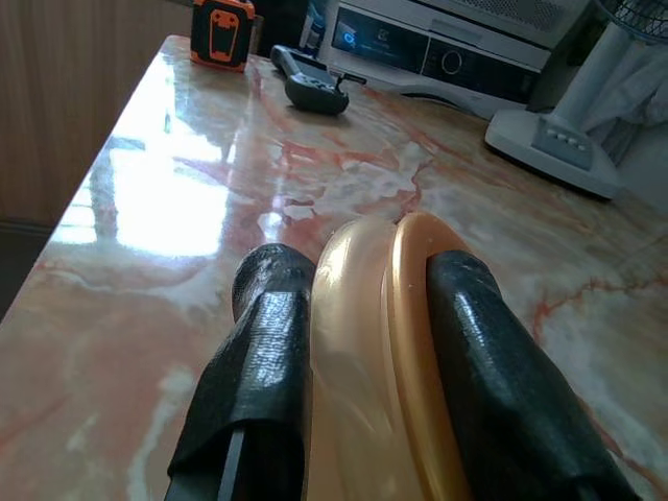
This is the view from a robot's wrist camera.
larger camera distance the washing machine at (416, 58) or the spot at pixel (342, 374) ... The washing machine at (416, 58).
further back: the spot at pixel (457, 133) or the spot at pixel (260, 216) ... The spot at pixel (457, 133).
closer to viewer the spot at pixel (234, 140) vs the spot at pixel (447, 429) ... The spot at pixel (447, 429).
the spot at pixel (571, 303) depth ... 39.1 centimeters.
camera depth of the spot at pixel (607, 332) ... 37.2 centimeters.
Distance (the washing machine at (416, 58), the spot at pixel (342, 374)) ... 93.5 centimeters.
